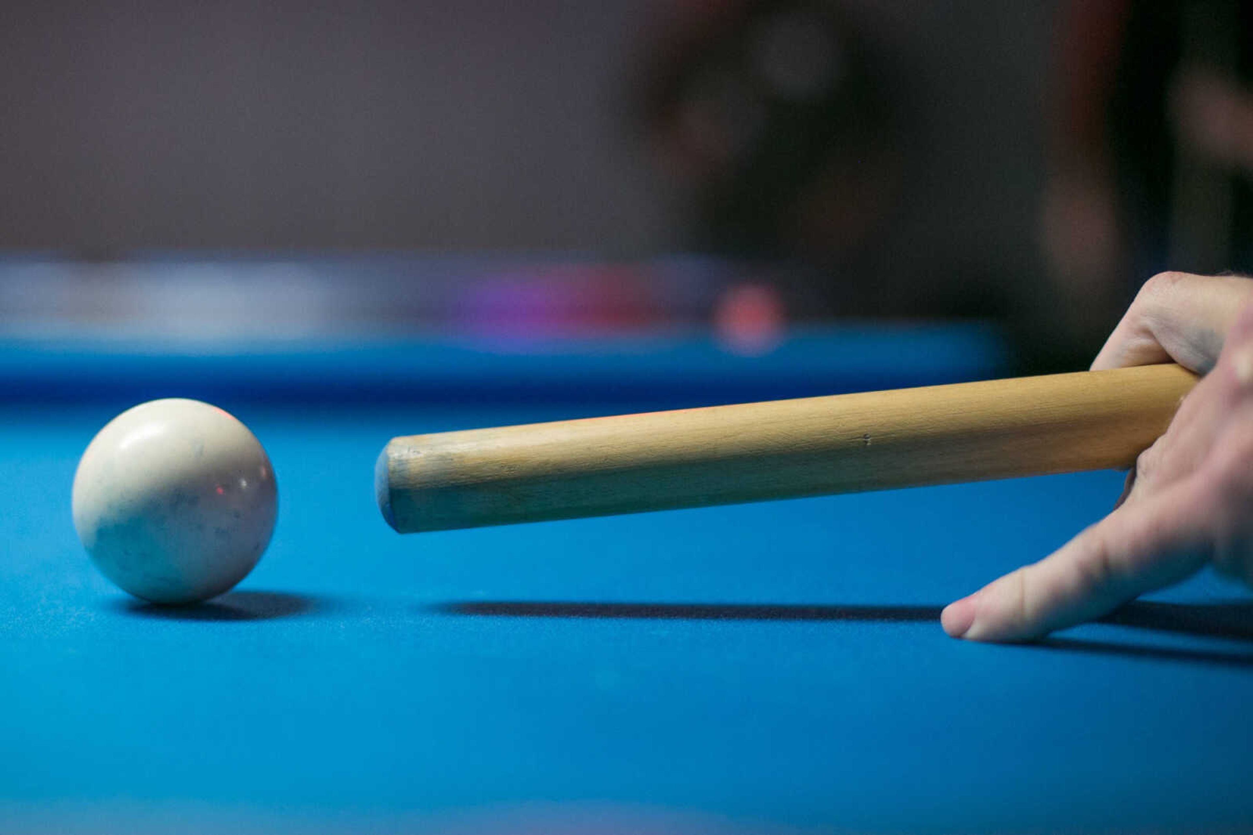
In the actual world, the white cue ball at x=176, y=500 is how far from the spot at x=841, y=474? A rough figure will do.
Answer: Between the white cue ball at x=176, y=500 and the spot at x=841, y=474, the distance is 0.19m.
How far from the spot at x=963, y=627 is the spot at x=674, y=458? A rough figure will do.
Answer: The distance of the spot at x=674, y=458 from the spot at x=963, y=627 is about 0.10m.
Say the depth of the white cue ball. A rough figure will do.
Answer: In this image, the depth of the white cue ball is roughly 0.52m.
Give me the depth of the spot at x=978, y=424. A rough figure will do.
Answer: Measured from the camera, the spot at x=978, y=424 is 0.53m away.
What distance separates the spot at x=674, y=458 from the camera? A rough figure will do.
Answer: The depth of the spot at x=674, y=458 is 0.53m.
